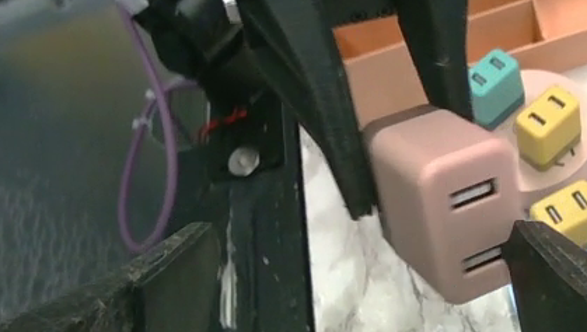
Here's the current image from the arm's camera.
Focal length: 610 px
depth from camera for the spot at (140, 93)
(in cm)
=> about 65.9cm
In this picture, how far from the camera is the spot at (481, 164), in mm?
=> about 136mm
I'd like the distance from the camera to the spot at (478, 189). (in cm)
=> about 13.8cm
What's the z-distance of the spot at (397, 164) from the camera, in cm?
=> about 14.7cm
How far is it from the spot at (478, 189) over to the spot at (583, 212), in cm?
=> about 22.9cm
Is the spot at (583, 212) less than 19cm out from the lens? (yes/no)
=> no
